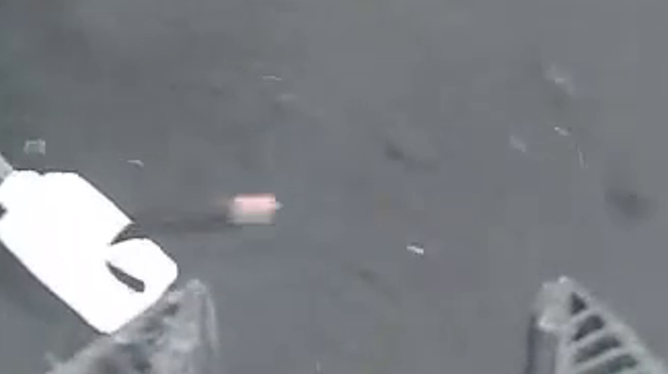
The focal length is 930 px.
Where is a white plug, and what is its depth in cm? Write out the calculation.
Location: (58, 225)
Endpoints: (40, 281), (114, 206)
Size in pixels = √((114 − 40)² + (281 − 206)²) = 105 px
True size ≈ 3.4 cm
Distance = focal length × true size / size in pixels = 930 × 3.4 / 105 = 30.1 cm
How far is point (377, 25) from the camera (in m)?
0.347
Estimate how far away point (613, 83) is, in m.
0.386
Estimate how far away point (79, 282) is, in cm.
30.7
